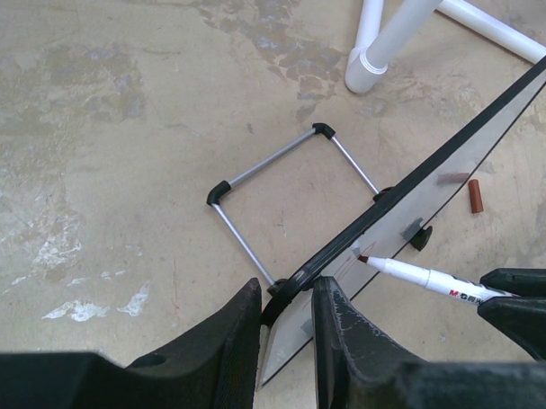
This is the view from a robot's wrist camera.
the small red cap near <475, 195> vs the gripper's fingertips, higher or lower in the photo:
higher
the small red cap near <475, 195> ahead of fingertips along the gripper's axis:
24.4 centimetres
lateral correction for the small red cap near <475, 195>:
right
